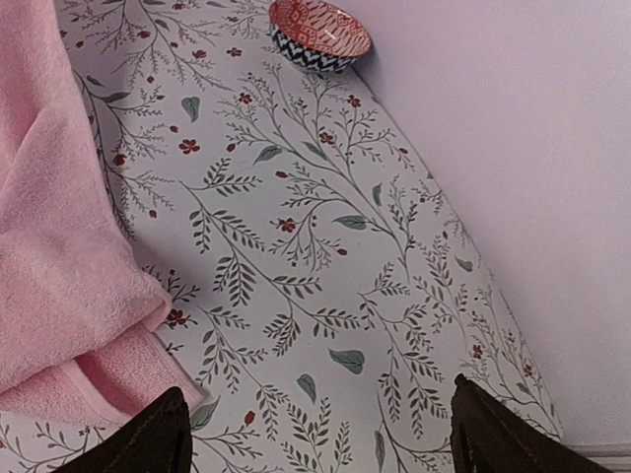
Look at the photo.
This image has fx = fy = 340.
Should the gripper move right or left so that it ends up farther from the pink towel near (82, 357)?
right
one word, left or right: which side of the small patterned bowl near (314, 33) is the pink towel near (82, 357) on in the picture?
left
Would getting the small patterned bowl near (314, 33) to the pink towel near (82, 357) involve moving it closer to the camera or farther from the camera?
closer
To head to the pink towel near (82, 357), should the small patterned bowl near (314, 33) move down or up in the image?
down
